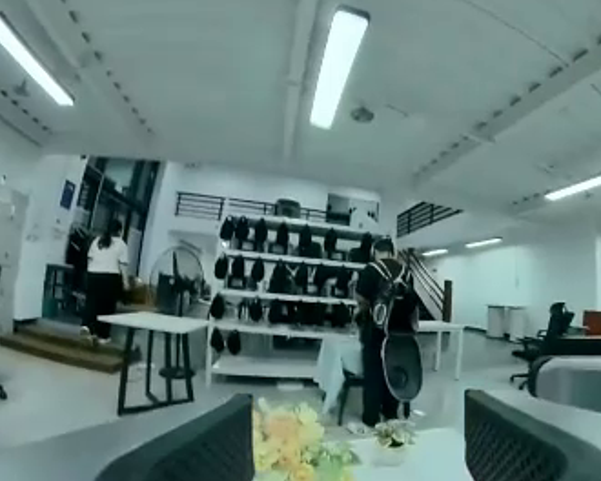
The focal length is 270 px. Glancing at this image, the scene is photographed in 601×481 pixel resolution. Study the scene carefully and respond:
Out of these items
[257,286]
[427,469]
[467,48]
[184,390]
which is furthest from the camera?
[257,286]

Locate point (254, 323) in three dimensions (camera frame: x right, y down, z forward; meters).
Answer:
(-0.524, 0.894, 2.969)

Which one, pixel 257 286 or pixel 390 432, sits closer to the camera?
pixel 390 432

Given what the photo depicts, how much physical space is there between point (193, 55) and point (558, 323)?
4.675 m

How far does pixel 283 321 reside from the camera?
3.077 metres

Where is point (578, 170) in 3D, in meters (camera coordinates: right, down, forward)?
(3.435, -0.993, 2.341)

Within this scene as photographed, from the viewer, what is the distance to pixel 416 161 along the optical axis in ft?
10.792

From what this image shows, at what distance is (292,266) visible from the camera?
313.5 cm

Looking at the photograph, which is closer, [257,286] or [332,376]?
[332,376]

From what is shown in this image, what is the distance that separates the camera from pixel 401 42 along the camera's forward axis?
1663mm

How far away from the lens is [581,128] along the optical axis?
171.8cm

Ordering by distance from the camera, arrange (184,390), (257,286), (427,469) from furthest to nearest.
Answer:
(257,286), (184,390), (427,469)

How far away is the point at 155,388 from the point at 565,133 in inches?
188.14

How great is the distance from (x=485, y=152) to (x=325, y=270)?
2.355 m

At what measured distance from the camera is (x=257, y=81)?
92.63 inches

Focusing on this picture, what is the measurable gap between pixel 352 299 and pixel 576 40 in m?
3.161

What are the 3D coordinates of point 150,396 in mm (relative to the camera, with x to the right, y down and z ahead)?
(-1384, 1326, 2171)

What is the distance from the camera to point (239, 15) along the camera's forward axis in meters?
1.681

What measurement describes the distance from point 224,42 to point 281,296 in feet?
7.913

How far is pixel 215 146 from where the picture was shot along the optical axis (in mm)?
3663

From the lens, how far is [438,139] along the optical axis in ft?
8.909

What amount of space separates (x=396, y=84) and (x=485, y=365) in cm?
409.5

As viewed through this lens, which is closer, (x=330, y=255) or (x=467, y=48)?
(x=467, y=48)
